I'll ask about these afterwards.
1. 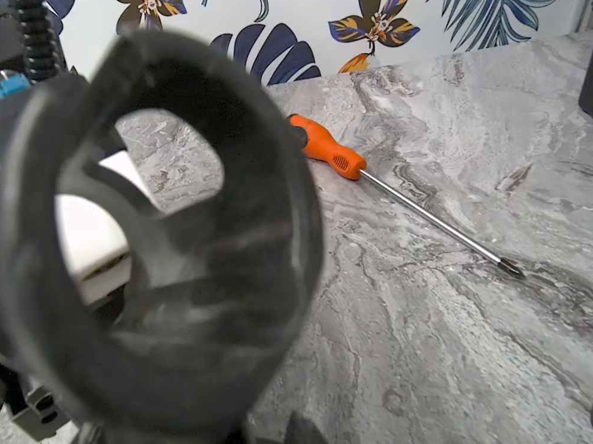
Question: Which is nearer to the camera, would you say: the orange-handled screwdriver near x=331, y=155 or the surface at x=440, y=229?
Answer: the surface at x=440, y=229

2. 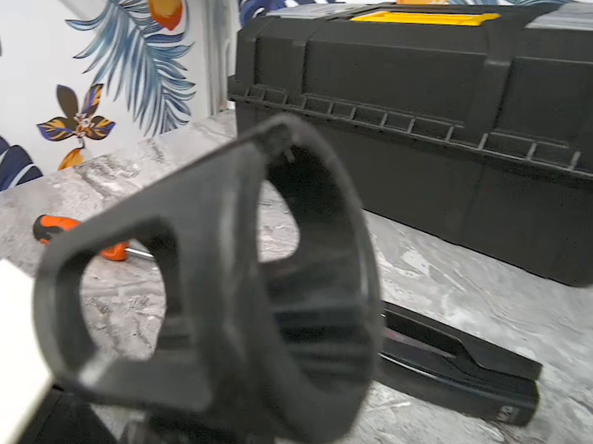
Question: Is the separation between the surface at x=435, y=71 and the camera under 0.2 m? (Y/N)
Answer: N

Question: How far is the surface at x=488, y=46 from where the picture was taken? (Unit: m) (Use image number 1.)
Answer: 0.730 m

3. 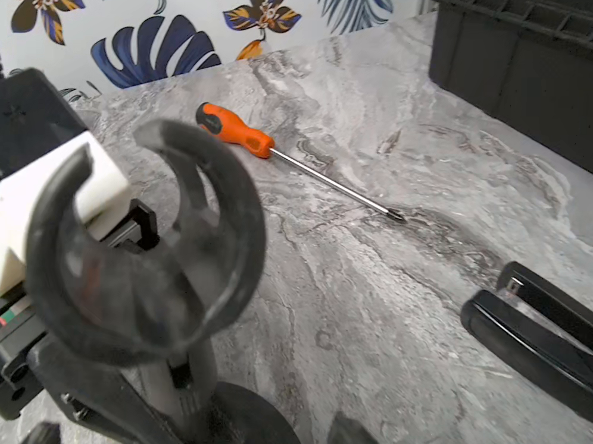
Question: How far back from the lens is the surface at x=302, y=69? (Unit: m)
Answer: 0.607 m

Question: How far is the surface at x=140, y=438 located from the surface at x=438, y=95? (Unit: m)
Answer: 0.508 m

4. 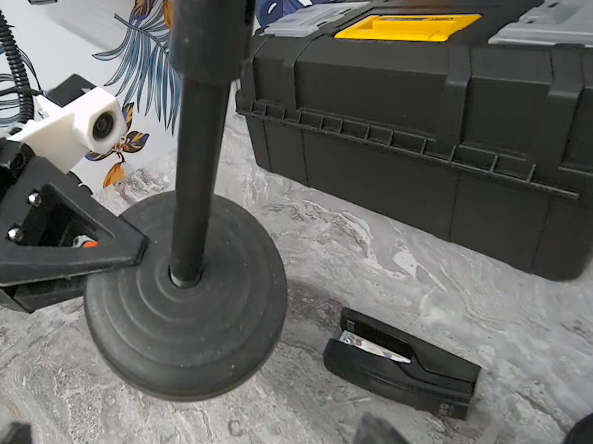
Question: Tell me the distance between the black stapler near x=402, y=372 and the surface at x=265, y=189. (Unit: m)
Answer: 0.330 m

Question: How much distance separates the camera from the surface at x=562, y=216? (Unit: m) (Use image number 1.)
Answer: 0.374 m

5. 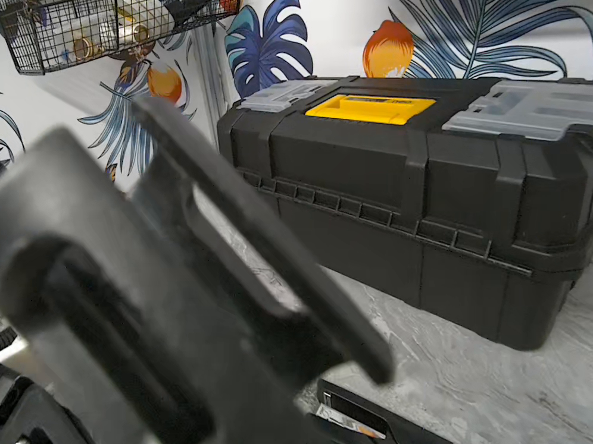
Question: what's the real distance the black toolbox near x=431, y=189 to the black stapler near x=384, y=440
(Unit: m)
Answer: 0.202 m

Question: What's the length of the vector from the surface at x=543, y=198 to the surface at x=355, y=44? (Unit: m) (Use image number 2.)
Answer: 0.206 m

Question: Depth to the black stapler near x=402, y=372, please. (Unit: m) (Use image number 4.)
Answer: 0.328 m

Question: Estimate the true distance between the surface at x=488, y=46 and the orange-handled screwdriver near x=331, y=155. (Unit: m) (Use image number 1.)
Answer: 0.449 m

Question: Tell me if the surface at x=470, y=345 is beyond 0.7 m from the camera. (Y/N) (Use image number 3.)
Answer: N

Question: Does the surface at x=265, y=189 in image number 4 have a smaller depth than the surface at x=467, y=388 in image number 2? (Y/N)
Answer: N

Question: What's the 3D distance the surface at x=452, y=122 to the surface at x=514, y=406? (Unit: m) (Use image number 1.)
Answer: 0.318 m

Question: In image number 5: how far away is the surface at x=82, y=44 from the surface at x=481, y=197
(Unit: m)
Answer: 0.495 m

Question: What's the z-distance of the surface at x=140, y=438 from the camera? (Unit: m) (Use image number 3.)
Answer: 0.144 m

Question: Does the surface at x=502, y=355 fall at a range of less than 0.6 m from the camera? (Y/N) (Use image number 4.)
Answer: Y

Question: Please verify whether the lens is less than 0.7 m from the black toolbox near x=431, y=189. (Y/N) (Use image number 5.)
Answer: Y

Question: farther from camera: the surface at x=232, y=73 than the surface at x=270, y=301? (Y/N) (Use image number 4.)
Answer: N

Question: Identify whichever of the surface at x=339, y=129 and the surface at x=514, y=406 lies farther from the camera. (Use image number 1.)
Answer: the surface at x=339, y=129

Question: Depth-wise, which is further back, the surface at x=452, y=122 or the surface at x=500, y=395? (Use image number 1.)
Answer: the surface at x=452, y=122

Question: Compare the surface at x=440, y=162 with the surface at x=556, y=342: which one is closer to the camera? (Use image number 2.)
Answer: the surface at x=556, y=342

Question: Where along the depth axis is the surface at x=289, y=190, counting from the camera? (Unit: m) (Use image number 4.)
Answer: 0.587 m

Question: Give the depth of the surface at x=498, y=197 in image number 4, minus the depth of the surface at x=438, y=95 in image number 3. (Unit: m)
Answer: -0.142 m

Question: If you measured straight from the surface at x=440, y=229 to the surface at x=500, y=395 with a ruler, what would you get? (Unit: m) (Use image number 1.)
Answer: 0.135 m

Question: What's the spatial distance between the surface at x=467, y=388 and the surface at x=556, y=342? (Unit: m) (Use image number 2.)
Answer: 0.108 m

